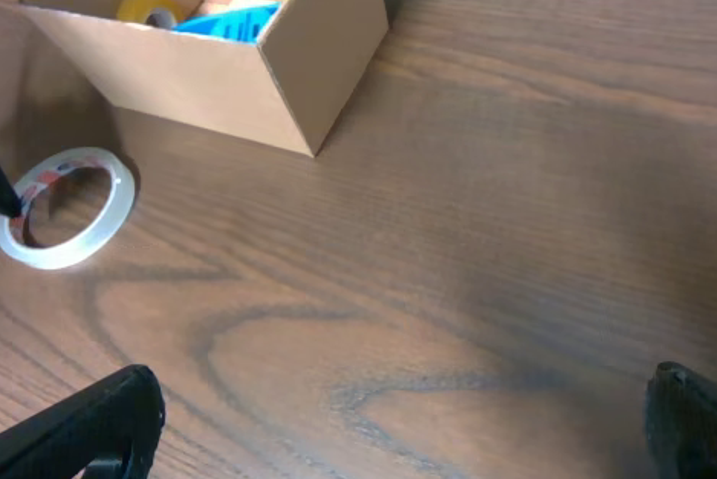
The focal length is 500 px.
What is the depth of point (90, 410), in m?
0.07
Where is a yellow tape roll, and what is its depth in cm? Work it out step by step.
Position in the image: (147, 8)
Opposite edges: (120, 3), (182, 14)
Span in the image = sqrt((182 - 120)^2 + (14 - 3)^2) = 63 px
Physical span: about 5.1 cm
Distance = focal length * physical span / span in the image = 500 * 5.1 / 63 = 40.5 cm
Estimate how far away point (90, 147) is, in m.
0.38
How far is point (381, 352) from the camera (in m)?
0.27
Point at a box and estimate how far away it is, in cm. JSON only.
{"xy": [262, 92], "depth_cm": 29.3}
